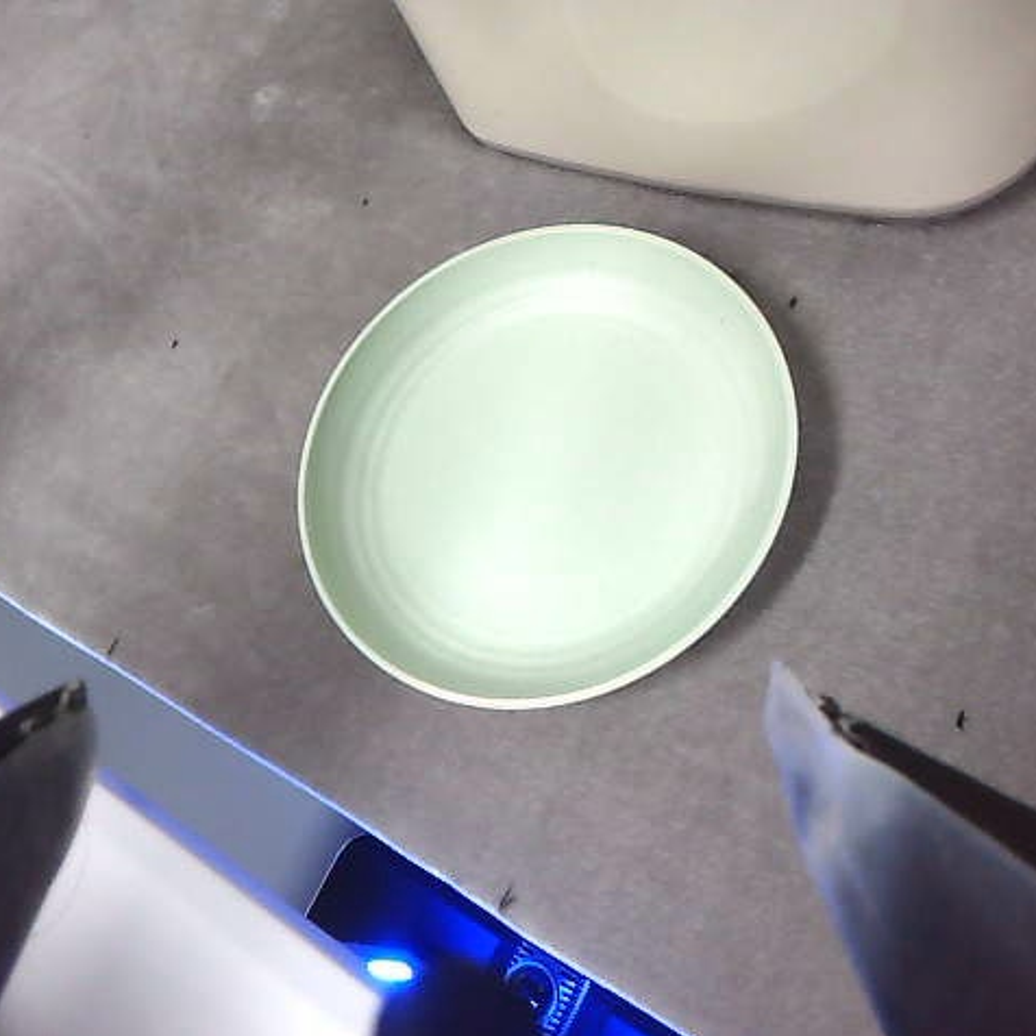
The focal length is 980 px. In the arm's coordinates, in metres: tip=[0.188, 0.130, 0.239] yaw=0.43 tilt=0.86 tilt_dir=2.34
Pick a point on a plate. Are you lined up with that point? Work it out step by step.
Plate: pixel (556, 466)
Going straight down, the gripper lands at: (682, 867)
Offset right in the picture ≈ -0.035 m
Offset up in the picture ≈ 0.152 m
Picture right, in the arm's axes = (cos(yaw), sin(yaw)) = (cos(0.43), sin(0.43)) = (0.909, 0.417)
Picture up, in the arm's axes = (-sin(yaw), cos(yaw)) = (-0.417, 0.909)
Move = offset right · picture right + offset up · picture up = -0.035 · (0.909, 0.417) + 0.152 · (-0.417, 0.909) = (-0.095, 0.124) m
Goal = tip + move = (0.188, 0.130) + (-0.095, 0.124) = (0.093, 0.254) m
Distance to move = √((-0.095)² + 0.124²) = 0.156 m
Lined up (within 0.02 m)? 0.156 ≥ 0.02, so no
